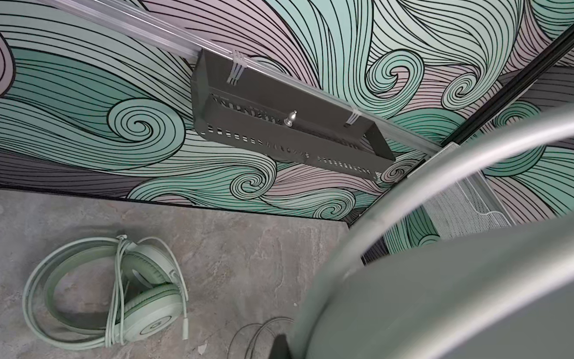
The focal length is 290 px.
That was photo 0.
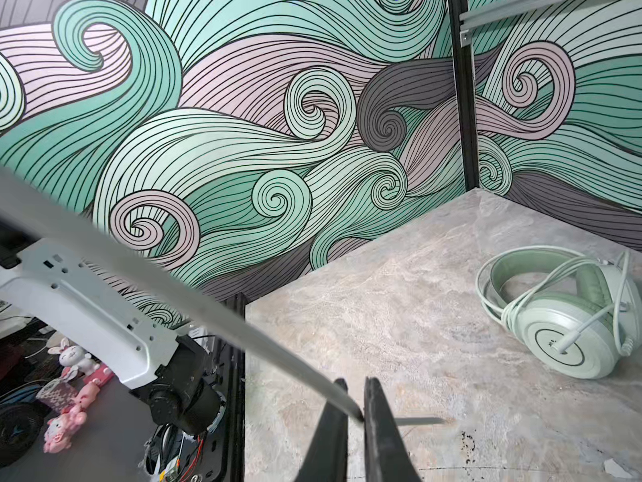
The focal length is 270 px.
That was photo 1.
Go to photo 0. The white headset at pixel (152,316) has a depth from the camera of 47.5 cm.
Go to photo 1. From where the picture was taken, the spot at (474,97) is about 65.7 cm away.
